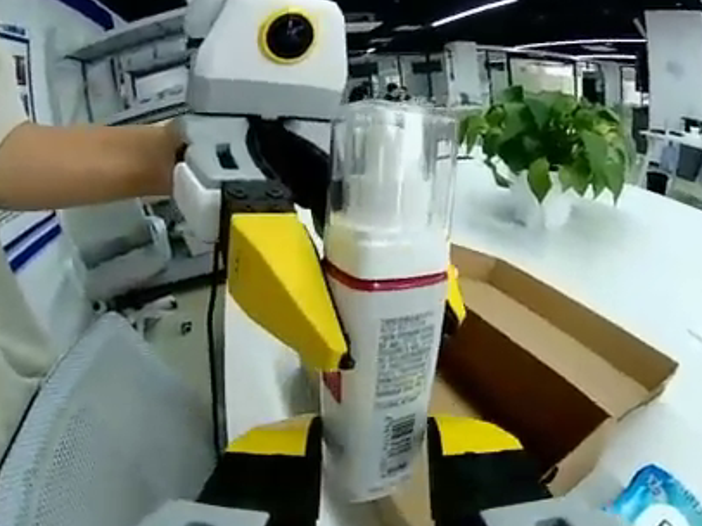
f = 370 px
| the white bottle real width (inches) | 1.0 |
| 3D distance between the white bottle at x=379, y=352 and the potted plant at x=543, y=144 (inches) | 25.0 |
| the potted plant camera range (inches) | 23.2 |
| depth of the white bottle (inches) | 3.2 |
